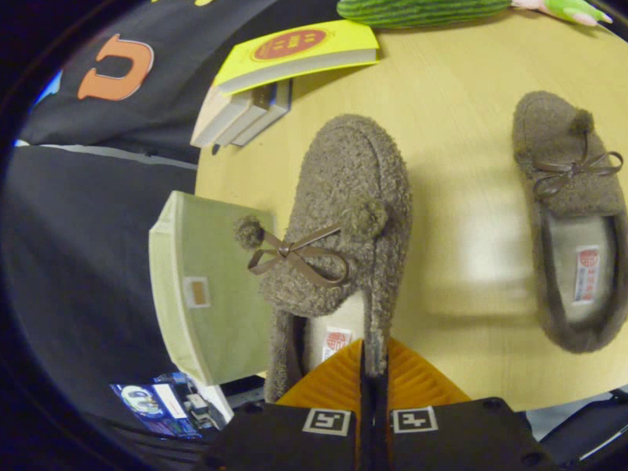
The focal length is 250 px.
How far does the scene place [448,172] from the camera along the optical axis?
0.23 meters

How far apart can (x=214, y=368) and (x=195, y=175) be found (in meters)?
1.03

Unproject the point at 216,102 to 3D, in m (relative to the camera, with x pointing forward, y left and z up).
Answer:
(0.409, 0.216, 0.300)

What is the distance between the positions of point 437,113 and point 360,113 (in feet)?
0.38

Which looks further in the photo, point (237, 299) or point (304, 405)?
point (237, 299)

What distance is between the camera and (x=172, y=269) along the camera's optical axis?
42.0cm

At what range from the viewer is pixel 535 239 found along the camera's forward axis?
159 mm

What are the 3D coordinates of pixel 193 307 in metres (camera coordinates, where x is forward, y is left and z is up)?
(0.260, 0.147, -0.093)

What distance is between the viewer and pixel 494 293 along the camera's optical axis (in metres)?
0.18

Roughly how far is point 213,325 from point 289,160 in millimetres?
310

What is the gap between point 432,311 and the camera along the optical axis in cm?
22.5

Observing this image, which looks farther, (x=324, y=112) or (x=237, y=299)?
(x=324, y=112)

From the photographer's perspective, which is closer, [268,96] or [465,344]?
[465,344]

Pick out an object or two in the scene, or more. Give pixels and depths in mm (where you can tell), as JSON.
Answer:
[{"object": "pale green storage box", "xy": [207, 288], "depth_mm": 282}, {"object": "wooden table", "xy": [473, 111], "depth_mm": 206}, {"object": "brown fuzzy slipper", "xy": [343, 211]}]

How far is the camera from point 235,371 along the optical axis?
27.1 centimetres

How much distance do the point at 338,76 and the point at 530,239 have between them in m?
0.42

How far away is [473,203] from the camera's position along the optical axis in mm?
205

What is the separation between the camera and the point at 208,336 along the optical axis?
262mm
